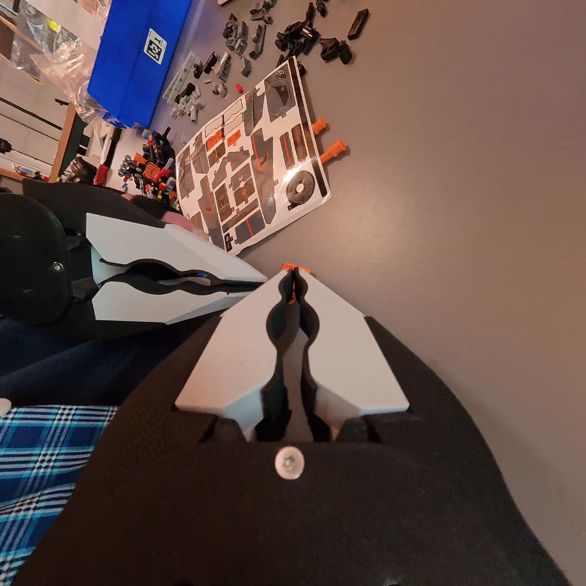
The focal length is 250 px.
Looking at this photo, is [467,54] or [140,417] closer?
[140,417]

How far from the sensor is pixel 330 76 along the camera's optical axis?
18.1 centimetres

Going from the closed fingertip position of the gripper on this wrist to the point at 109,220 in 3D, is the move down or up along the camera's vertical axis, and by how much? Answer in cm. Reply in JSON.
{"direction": "up", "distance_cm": 2.5}

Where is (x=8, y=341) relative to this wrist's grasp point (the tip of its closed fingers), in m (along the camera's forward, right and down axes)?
(0.015, -0.194, 0.048)

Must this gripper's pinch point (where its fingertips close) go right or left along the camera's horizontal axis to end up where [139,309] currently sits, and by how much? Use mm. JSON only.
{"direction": "left", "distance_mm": 93}

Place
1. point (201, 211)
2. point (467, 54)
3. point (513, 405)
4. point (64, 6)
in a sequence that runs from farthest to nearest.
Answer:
1. point (64, 6)
2. point (201, 211)
3. point (467, 54)
4. point (513, 405)

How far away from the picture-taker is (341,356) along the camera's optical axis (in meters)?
0.078

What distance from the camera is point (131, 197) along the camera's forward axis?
155mm

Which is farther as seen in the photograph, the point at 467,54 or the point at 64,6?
the point at 64,6

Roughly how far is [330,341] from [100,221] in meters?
0.140

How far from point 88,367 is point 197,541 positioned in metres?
0.187

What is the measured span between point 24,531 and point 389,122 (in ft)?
0.834

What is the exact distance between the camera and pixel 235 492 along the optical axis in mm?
45

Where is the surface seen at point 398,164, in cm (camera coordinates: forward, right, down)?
(13.3, 5.7, -7.0)

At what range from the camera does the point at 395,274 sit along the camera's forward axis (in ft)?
0.407

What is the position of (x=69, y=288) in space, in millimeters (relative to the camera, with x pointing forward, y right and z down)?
(141, -128, -3)

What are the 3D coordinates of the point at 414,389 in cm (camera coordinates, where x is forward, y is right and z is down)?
(6.8, 3.4, 2.7)

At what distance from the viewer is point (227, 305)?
0.154m

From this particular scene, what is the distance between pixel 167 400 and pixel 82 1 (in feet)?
2.175

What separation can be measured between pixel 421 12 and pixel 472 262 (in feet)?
0.495

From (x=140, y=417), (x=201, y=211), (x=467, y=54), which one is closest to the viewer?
(x=140, y=417)

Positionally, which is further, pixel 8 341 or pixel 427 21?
pixel 8 341

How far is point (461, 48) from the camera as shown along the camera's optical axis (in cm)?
12.2

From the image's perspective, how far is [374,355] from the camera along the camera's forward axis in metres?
0.079

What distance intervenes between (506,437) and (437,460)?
5.8 centimetres

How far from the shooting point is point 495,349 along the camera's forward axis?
0.094 meters

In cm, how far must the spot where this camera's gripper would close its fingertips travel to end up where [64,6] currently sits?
60.6
